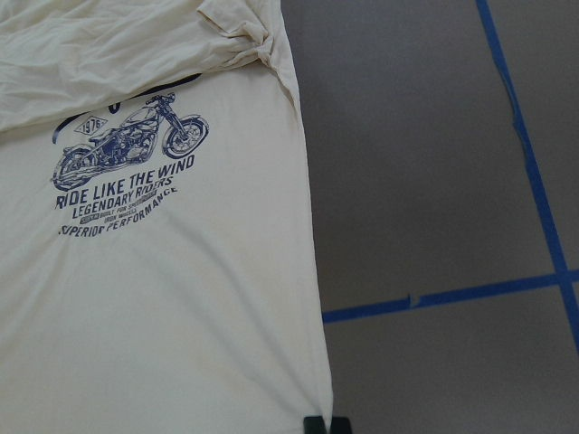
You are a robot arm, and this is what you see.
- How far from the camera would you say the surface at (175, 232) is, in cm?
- 40.4cm
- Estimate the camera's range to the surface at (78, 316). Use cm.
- 41.3cm
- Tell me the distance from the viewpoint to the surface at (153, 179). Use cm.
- 41.2cm
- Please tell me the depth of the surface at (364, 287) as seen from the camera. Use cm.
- 38.4cm
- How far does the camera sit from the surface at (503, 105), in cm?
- 38.9cm
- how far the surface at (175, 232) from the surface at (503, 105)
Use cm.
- 33.1cm
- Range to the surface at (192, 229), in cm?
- 40.3cm
